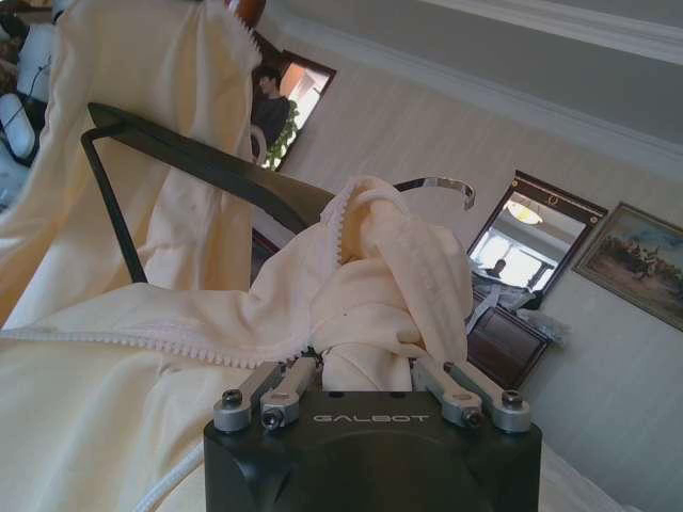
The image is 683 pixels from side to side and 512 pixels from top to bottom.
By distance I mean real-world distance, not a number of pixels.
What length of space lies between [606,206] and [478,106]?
4.634ft

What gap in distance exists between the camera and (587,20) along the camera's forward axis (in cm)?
246.5

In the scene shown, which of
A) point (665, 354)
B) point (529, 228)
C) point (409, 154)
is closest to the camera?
point (665, 354)

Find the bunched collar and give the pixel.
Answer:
(374, 277)

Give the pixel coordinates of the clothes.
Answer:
(108, 405)

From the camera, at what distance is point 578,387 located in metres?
3.039

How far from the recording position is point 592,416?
2.964 metres

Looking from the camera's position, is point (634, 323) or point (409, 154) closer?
point (634, 323)

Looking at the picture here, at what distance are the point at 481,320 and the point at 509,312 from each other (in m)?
0.199

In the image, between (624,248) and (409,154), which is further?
(409,154)

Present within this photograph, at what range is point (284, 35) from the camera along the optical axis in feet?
17.276

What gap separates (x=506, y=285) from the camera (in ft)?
9.907

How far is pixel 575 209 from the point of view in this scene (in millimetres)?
3211

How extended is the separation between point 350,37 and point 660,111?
10.224ft

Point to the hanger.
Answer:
[204, 160]

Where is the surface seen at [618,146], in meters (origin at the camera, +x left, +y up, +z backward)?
(-2.169, 0.865, -3.184)

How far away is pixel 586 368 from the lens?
3038mm

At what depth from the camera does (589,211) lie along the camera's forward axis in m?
3.160

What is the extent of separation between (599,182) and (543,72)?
953 millimetres

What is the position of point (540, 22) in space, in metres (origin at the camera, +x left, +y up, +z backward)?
(-1.295, 1.501, -2.627)
